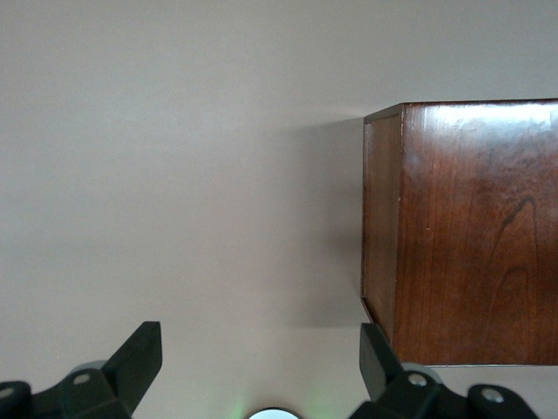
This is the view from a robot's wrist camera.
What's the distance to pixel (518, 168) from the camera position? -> 401 mm
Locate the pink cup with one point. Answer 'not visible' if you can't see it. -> not visible
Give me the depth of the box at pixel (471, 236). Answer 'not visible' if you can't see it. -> 418 mm
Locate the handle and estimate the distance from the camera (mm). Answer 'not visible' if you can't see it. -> not visible
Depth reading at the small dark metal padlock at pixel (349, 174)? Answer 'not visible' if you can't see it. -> not visible
